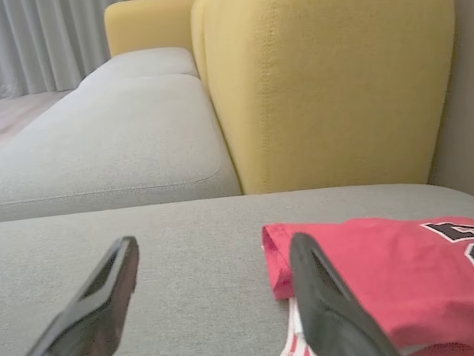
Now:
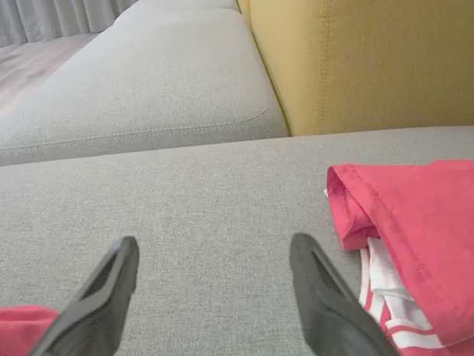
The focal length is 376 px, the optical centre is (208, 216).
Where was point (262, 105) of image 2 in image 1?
[215, 166]
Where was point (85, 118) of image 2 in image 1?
[49, 179]
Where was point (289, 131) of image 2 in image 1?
[241, 189]
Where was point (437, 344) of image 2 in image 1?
out of view
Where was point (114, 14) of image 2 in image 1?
[80, 75]
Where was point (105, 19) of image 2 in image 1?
[72, 79]
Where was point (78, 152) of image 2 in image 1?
[40, 211]
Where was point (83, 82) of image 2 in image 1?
[47, 143]
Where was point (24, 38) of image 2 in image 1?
out of view
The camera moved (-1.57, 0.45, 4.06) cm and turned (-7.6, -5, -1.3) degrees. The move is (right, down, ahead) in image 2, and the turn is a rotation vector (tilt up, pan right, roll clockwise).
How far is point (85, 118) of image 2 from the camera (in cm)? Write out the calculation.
Same point in image 1: (49, 179)
Lens distortion: small
With the camera's turn undone = (49, 179) rotated by (7.6, 5, 1.3) degrees = (85, 126)
Parallax in y = 126 - 118 = 8 px, too small to triangulate
Depth by eye: about 65.6 cm
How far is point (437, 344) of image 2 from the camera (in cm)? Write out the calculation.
Same point in image 1: out of view, so can't triangulate
Depth by eye: about 19.9 cm
